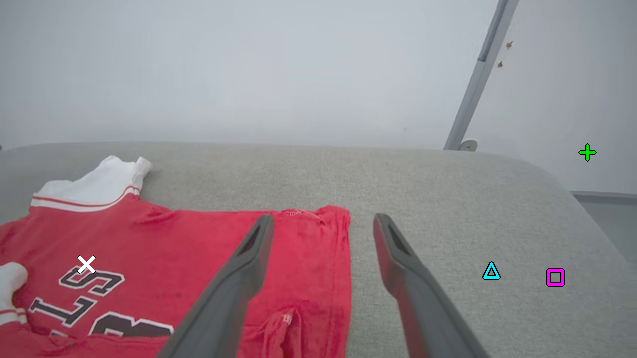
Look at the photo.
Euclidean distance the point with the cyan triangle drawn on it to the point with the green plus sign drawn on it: 717 mm.
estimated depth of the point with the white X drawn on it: 251 mm.
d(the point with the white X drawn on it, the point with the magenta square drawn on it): 485 mm.
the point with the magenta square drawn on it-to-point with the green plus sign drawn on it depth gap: 411 mm.
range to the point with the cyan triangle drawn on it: 247 mm.
